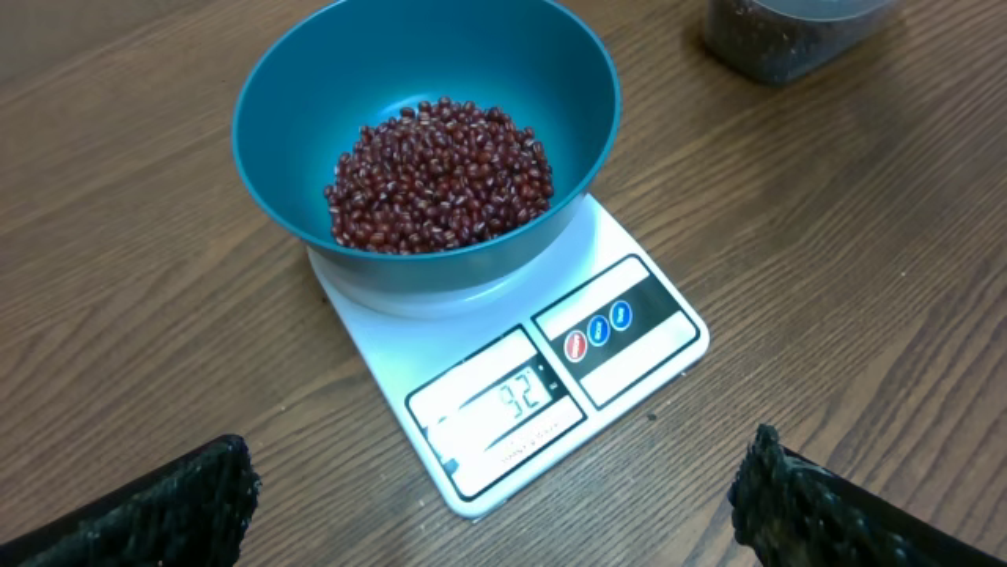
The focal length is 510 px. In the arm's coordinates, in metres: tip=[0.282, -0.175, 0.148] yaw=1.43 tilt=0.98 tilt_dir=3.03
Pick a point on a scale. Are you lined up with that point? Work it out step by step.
Scale: pixel (515, 361)
Where the gripper would land if lowered straight down: (516, 534)
Gap right in the image ≈ 0.000 m
Gap up in the image ≈ 0.074 m
Image right, in the arm's axes = (cos(yaw), sin(yaw)) = (cos(1.43), sin(1.43)) = (0.140, 0.990)
Image up, in the arm's axes = (-sin(yaw), cos(yaw)) = (-0.990, 0.140)
Move = gap right × image right + gap up × image up = 0.000 × (0.140, 0.990) + 0.074 × (-0.990, 0.140) = (-0.073, 0.010) m
New position = tip + move = (0.282, -0.175) + (-0.073, 0.010) = (0.209, -0.165) m
Length of the move = √((-0.073)² + 0.010²) = 0.074 m
Lined up (within 0.02 m)? 0.074 ≥ 0.02, so no
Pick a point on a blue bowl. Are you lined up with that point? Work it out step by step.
Blue bowl: pixel (375, 55)
Where the gripper would land if lowered straight down: (516, 534)
Gap right in the image ≈ -0.076 m
Gap up in the image ≈ 0.227 m
Image right, in the arm's axes = (cos(yaw), sin(yaw)) = (cos(1.43), sin(1.43)) = (0.140, 0.990)
Image up, in the arm's axes = (-sin(yaw), cos(yaw)) = (-0.990, 0.140)
Move = gap right × image right + gap up × image up = -0.076 × (0.140, 0.990) + 0.227 × (-0.990, 0.140) = (-0.235, -0.043) m
New position = tip + move = (0.282, -0.175) + (-0.235, -0.043) = (0.047, -0.218) m
Length of the move = √((-0.235)² + (-0.043)²) = 0.239 m
Lined up (within 0.02 m)? 0.239 ≥ 0.02, so no
